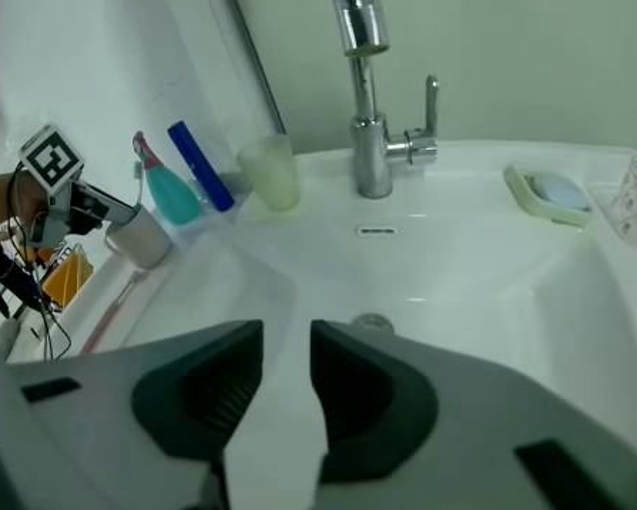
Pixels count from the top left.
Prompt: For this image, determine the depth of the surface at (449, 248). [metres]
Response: 0.270 m

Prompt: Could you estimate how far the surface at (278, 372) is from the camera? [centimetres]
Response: 30.9 cm

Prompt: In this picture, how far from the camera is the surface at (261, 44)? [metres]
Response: 0.290 m

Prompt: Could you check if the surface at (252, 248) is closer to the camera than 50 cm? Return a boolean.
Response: True

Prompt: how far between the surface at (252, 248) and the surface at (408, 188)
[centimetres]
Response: 26.7 cm

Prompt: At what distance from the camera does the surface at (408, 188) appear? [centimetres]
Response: 28.7 cm

